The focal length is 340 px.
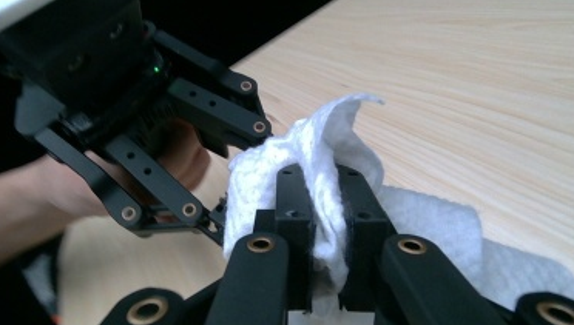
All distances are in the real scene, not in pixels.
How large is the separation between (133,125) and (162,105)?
1.6 centimetres

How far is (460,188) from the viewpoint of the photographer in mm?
223

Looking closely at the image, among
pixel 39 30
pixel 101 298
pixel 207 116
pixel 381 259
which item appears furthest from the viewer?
pixel 101 298

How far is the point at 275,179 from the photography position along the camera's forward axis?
10.3 cm

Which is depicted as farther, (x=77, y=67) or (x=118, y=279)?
(x=118, y=279)

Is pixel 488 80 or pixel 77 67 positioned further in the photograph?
pixel 488 80

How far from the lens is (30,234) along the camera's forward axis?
0.787 ft

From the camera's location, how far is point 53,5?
10.6 centimetres

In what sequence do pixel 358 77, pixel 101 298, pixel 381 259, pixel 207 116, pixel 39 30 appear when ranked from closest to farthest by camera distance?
pixel 381 259 < pixel 39 30 < pixel 207 116 < pixel 101 298 < pixel 358 77

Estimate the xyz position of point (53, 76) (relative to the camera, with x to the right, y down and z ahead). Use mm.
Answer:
(-76, -28, 108)

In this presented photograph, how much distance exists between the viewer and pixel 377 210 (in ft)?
0.255

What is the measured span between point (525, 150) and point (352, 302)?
0.693ft

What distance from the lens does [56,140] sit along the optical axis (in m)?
0.131

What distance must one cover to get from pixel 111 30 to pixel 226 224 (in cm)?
7.8

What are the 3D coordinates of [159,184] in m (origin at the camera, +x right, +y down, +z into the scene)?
(-0.049, 0.008, 0.129)

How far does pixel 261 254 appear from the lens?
0.064 meters

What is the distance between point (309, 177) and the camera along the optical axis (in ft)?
0.303

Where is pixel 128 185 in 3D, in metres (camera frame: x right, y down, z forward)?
(-0.066, 0.010, 0.140)

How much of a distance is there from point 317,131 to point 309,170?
0.015 m

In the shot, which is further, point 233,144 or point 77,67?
point 233,144

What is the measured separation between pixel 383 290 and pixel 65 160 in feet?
0.410

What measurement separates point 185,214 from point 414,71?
293mm

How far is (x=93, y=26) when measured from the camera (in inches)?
4.25
